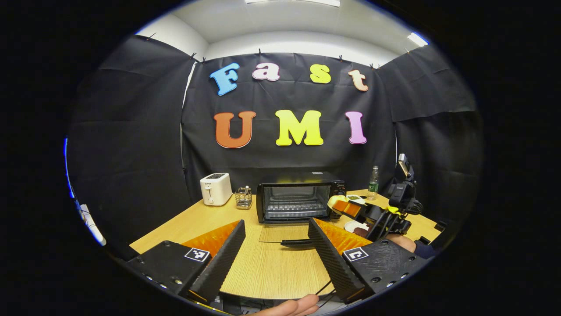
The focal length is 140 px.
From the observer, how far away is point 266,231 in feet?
1.523

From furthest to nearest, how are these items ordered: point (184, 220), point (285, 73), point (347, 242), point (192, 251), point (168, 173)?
point (285, 73)
point (168, 173)
point (184, 220)
point (347, 242)
point (192, 251)

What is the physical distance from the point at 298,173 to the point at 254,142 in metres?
0.472

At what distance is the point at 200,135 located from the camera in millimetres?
941

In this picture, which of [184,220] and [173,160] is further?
[173,160]

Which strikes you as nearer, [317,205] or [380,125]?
[317,205]

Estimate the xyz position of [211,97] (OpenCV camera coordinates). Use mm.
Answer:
(-564, -614, 961)

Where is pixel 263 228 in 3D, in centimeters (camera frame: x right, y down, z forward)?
(-5.9, 29.1, 48.6)

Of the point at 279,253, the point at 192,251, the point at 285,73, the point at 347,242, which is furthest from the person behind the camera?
the point at 285,73

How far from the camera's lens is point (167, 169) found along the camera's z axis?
764 millimetres

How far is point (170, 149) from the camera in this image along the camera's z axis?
0.790 meters

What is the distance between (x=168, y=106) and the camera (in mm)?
708

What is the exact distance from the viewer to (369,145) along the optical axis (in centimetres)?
96.9

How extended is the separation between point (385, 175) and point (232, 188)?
4.221ft

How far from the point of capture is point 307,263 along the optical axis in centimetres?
27.6

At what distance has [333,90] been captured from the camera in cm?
96.4

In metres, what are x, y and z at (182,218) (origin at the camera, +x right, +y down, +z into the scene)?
(-0.450, 0.300, 0.490)

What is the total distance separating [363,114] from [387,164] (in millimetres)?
533

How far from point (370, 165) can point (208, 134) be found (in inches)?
51.76

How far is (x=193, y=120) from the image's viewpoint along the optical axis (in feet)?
2.967

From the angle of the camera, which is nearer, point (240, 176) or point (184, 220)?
point (184, 220)

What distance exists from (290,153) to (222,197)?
0.568 m
